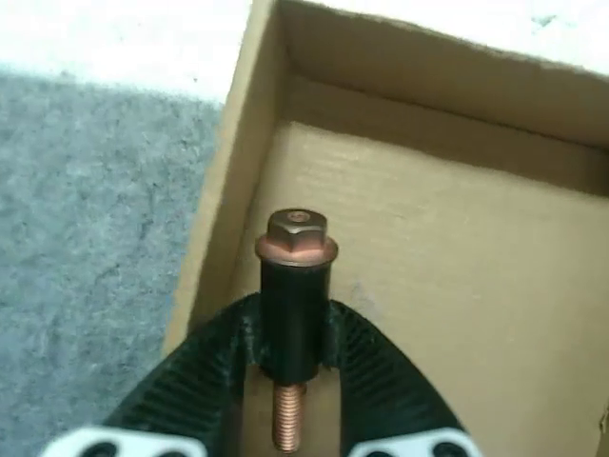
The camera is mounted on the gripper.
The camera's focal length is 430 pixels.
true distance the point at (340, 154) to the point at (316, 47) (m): 0.039
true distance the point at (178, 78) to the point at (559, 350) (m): 0.166
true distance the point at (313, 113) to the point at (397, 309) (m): 0.075
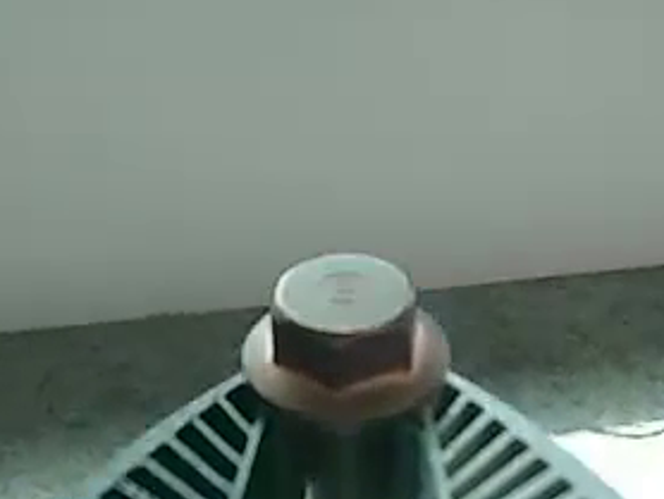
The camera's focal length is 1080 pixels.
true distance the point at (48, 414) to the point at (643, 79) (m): 0.329
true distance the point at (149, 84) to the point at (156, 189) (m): 0.053
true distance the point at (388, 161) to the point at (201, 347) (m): 0.130
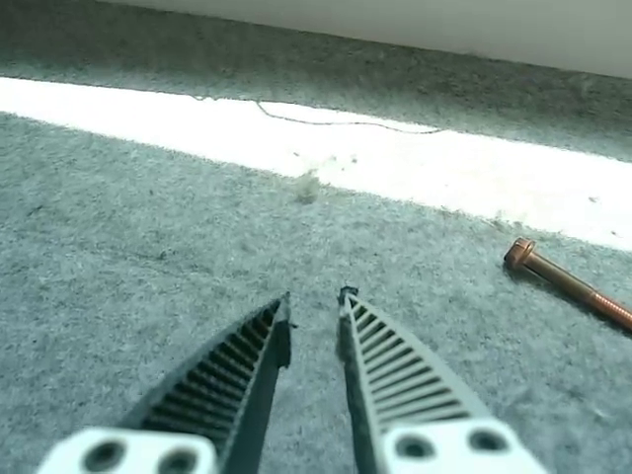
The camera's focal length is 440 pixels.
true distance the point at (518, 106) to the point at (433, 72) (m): 0.079
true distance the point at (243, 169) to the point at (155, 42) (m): 0.197
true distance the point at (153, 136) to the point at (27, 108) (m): 0.108
